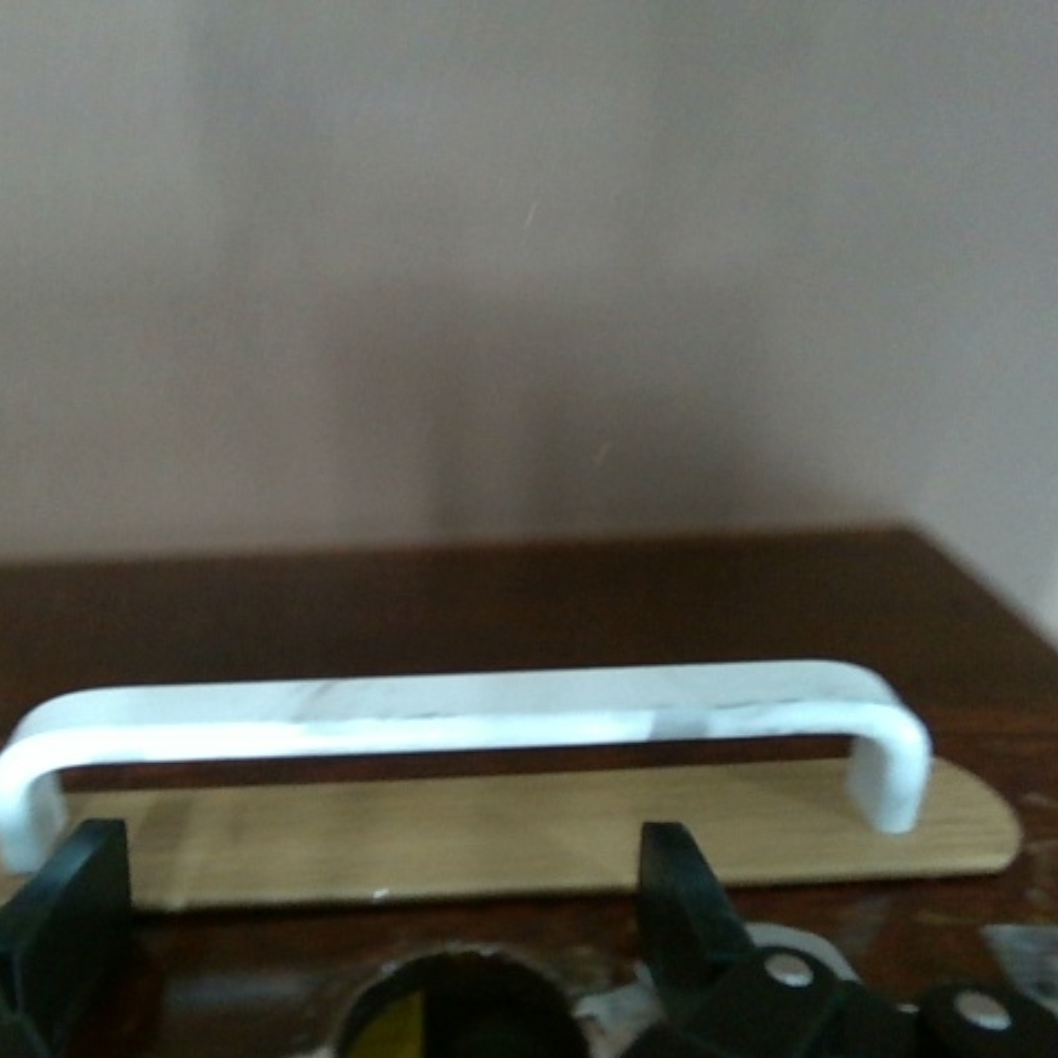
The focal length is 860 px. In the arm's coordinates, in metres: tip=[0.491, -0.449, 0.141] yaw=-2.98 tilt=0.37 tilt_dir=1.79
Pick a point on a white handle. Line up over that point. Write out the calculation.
White handle: at (452, 721)
Spot straight below the gripper: (381, 868)
Error right in the image ≈ 0.013 m
Error up in the image ≈ 0.037 m
Image right, in the arm's axes = (cos(yaw), sin(yaw)) = (cos(-2.98), sin(-2.98)) = (-0.987, -0.161)
Image up, in the arm's axes = (-sin(yaw), cos(yaw)) = (0.161, -0.987)
Move = error right × image right + error up × image up = 0.013 × (-0.987, -0.161) + 0.037 × (0.161, -0.987) = (-0.007, -0.039) m
Target = tip + move = (0.491, -0.449) + (-0.007, -0.039) = (0.484, -0.488) m
Length of the move = √((-0.007)² + (-0.039)²) = 0.040 m
Lined up before the move (within 0.02 m)? 0.040 ≥ 0.02, so no
